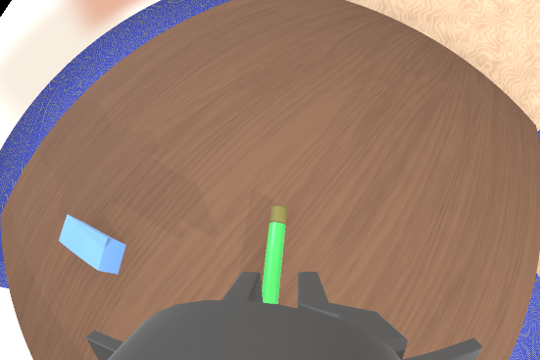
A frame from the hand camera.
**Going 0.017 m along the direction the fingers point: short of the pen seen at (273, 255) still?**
yep

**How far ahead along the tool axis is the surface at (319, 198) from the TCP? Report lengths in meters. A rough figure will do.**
approximately 0.07 m

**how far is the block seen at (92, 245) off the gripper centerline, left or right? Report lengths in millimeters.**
148 mm left

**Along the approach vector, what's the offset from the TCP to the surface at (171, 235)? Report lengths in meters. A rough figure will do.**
approximately 0.05 m

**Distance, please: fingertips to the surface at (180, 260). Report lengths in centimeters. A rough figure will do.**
approximately 9 cm

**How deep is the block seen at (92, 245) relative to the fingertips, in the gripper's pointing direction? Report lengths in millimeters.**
approximately 15 mm

